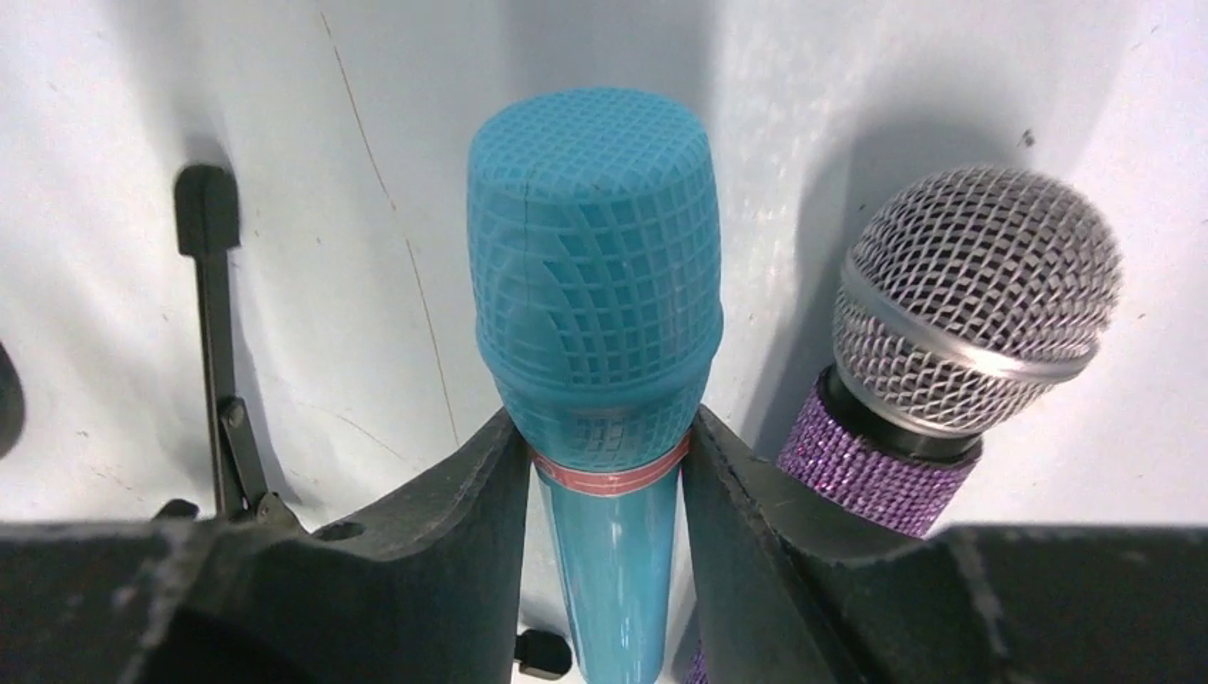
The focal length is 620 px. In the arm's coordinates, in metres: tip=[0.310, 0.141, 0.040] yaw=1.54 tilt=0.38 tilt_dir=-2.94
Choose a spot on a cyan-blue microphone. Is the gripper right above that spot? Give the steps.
Cyan-blue microphone: at (593, 188)
Going straight down, the gripper lands at: (606, 414)
Gap right in the image ≈ 0.002 m
Gap up in the image ≈ 0.066 m
Image right, in the arm's axes = (cos(yaw), sin(yaw)) = (cos(1.54), sin(1.54)) = (0.031, 1.000)
Image up, in the arm's axes = (-sin(yaw), cos(yaw)) = (-1.000, 0.031)
Move = gap right · image right + gap up · image up = 0.002 · (0.031, 1.000) + 0.066 · (-1.000, 0.031) = (-0.066, 0.004) m
Target = tip + move = (0.310, 0.141) + (-0.066, 0.004) = (0.244, 0.145) m
Length of the move = √((-0.066)² + 0.004²) = 0.066 m
Lined up (within 0.02 m)? 0.066 ≥ 0.02, so no
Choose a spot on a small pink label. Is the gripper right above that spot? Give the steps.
Small pink label: at (589, 483)
Going straight down, the gripper lands at: (606, 414)
Gap right in the image ≈ 0.000 m
Gap up in the image ≈ 0.007 m (measured parallel to the ground, though from here the point appears below the landing spot)
Image right, in the arm's axes = (cos(yaw), sin(yaw)) = (cos(1.54), sin(1.54)) = (0.031, 1.000)
Image up, in the arm's axes = (-sin(yaw), cos(yaw)) = (-1.000, 0.031)
Move = gap right · image right + gap up · image up = 0.000 · (0.031, 1.000) + 0.007 · (-1.000, 0.031) = (-0.007, 0.000) m
Target = tip + move = (0.310, 0.141) + (-0.007, 0.000) = (0.303, 0.141) m
Length of the move = √((-0.007)² + 0.000²) = 0.007 m
Lined up (within 0.02 m)? 0.007 < 0.02, so yes
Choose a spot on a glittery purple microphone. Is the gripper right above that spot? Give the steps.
Glittery purple microphone: at (979, 288)
Going straight down, the gripper lands at: (606, 414)
Gap right in the image ≈ 0.070 m
Gap up in the image ≈ 0.043 m
Image right, in the arm's axes = (cos(yaw), sin(yaw)) = (cos(1.54), sin(1.54)) = (0.031, 1.000)
Image up, in the arm's axes = (-sin(yaw), cos(yaw)) = (-1.000, 0.031)
Move = gap right · image right + gap up · image up = 0.070 · (0.031, 1.000) + 0.043 · (-1.000, 0.031) = (-0.041, 0.071) m
Target = tip + move = (0.310, 0.141) + (-0.041, 0.071) = (0.269, 0.212) m
Length of the move = √((-0.041)² + 0.071²) = 0.082 m
Lined up (within 0.02 m)? 0.082 ≥ 0.02, so no
